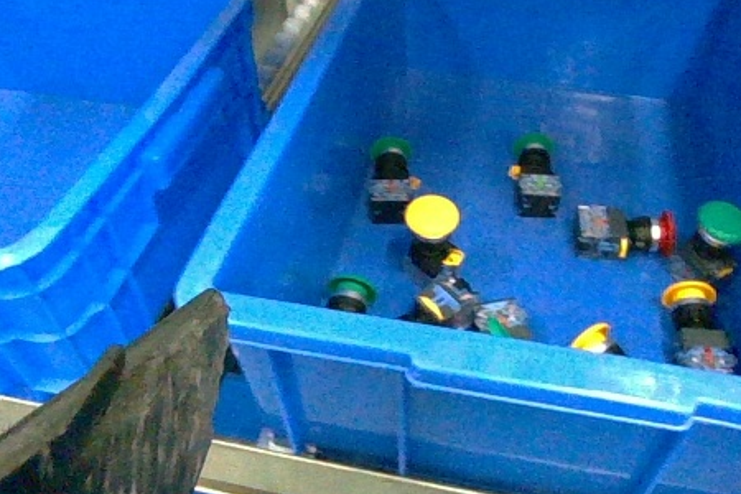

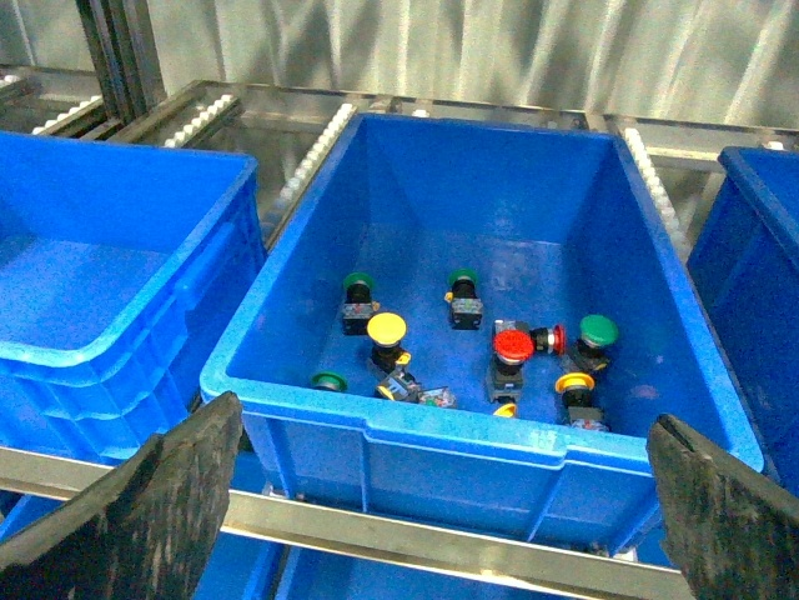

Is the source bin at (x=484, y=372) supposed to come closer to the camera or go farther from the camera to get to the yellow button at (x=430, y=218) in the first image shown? Farther
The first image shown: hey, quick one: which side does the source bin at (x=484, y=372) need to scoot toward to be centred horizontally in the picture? Left
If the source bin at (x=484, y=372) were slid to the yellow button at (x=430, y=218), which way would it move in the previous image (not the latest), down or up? Up
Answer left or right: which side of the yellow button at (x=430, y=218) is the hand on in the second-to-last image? Right
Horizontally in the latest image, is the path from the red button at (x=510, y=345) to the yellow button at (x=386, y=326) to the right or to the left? Left
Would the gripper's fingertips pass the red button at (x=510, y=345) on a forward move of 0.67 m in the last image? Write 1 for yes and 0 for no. 1
